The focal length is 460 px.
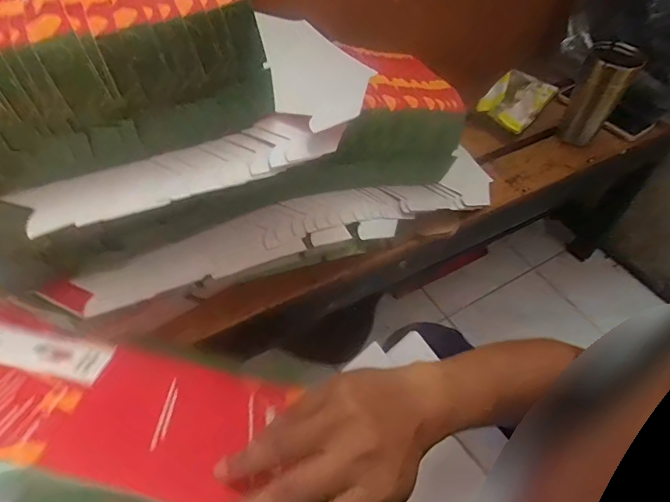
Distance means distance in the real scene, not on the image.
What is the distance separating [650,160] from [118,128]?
0.861 meters

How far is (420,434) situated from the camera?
0.286 meters

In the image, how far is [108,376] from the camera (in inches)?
13.20

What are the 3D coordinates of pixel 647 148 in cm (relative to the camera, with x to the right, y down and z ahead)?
(53.9, -17.7, 80.1)

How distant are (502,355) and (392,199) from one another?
0.280 m

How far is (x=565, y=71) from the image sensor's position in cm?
89.1

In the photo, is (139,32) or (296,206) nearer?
(139,32)

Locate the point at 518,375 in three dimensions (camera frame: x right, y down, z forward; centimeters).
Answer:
(14.8, 10.0, 37.4)

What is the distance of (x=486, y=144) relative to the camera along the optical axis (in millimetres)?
799

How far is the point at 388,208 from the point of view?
23.81 inches

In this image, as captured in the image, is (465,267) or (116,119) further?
(465,267)

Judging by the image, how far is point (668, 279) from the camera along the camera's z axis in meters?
1.020

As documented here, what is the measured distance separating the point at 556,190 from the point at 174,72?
0.639 m

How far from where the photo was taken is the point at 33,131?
35.0 cm

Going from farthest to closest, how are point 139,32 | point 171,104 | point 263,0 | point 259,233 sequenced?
point 263,0, point 259,233, point 171,104, point 139,32

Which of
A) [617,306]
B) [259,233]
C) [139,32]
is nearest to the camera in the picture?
[139,32]

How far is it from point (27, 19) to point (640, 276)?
1.216 meters

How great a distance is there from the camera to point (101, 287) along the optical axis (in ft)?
1.555

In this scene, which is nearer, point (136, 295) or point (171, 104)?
point (171, 104)

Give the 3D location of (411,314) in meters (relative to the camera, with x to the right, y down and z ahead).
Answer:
(0.176, 0.146, 1.065)

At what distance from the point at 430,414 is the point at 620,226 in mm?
954

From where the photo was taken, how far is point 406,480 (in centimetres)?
26.2

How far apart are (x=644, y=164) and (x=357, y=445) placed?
83.8 cm
